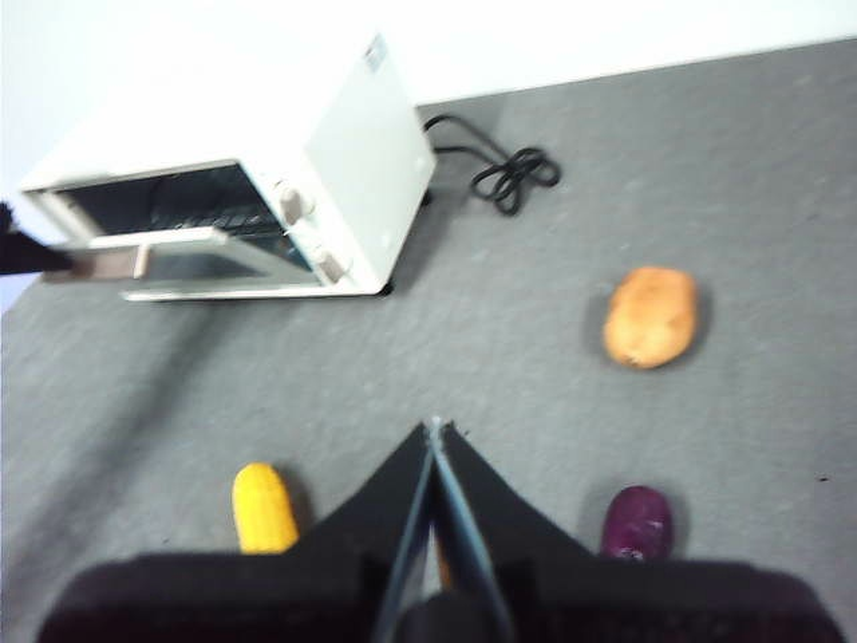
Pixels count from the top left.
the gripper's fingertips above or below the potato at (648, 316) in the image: below
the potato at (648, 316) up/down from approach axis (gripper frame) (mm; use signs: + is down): 89
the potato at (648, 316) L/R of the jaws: right
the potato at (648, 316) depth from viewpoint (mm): 451
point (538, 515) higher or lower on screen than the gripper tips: lower
